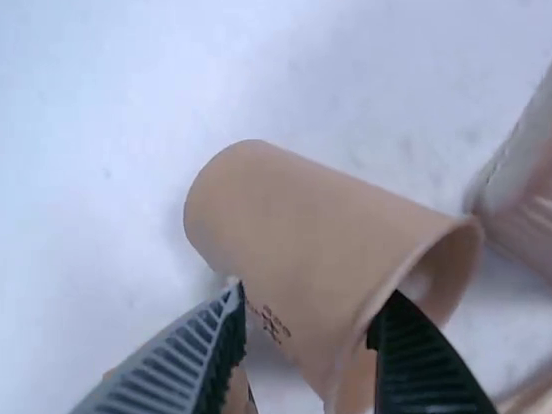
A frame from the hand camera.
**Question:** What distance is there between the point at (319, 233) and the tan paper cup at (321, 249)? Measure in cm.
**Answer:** 0.5 centimetres

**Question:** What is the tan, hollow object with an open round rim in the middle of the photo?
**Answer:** A paper cup.

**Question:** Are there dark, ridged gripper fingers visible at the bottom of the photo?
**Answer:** Yes, they are visible.

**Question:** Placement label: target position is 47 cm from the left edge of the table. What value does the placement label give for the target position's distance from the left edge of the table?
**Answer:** The label gives a value of 47 cm.

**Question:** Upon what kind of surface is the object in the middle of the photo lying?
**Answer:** On a white surface.

